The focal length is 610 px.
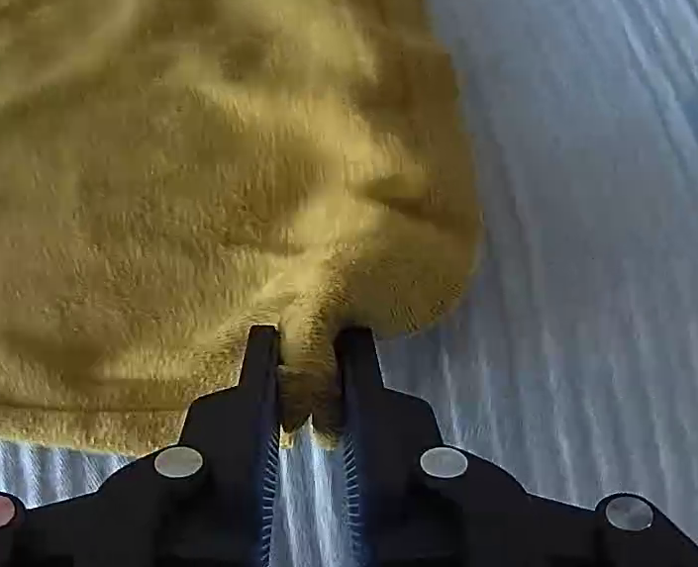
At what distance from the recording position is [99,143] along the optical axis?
0.532 feet

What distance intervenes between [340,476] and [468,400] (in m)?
0.036

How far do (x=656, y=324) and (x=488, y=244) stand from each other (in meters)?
0.052

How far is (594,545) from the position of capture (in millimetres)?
71

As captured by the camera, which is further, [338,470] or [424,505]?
[338,470]

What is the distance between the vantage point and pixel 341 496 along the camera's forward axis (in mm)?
142

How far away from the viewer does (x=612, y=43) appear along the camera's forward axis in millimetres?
173

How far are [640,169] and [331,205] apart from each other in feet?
0.299

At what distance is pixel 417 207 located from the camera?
149mm

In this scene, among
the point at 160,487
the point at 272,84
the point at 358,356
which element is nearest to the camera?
the point at 160,487

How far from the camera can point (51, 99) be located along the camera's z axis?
16.6 cm

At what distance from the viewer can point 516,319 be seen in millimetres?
152

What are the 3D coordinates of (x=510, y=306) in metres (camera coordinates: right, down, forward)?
(0.041, 0.007, 0.153)

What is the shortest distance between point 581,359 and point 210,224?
10.3 centimetres

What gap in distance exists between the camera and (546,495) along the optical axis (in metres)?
0.140

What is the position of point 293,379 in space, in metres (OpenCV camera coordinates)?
(-0.010, 0.018, 0.115)

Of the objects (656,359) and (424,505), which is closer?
(424,505)

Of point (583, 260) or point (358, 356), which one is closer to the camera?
point (358, 356)

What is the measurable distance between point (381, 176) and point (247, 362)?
64 mm

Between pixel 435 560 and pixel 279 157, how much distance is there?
0.376 feet

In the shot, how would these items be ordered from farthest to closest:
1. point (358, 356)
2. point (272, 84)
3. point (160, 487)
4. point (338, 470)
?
point (272, 84) → point (338, 470) → point (358, 356) → point (160, 487)

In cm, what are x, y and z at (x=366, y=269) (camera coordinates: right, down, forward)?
(0.4, -0.3, 13.4)

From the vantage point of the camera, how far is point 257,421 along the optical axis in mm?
94
